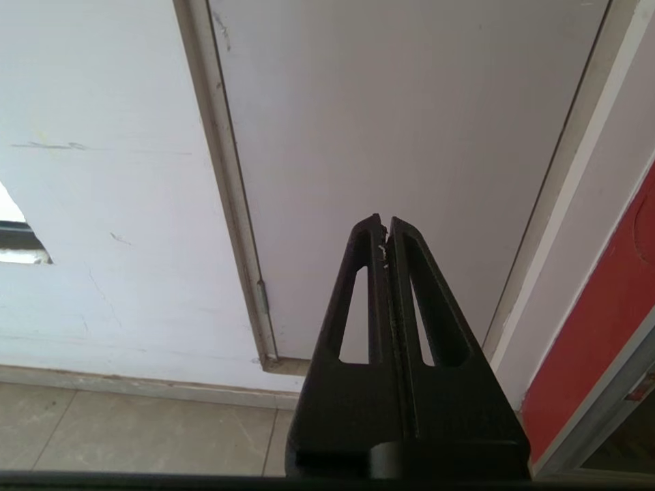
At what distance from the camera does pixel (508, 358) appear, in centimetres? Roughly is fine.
102 centimetres.
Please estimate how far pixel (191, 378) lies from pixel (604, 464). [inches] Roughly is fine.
40 inches.
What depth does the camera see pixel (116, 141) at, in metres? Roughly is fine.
0.77 metres.
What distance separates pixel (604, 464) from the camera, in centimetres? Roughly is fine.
94 centimetres.
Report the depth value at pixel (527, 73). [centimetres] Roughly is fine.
63 centimetres.
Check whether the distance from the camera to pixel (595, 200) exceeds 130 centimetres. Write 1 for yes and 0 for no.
0
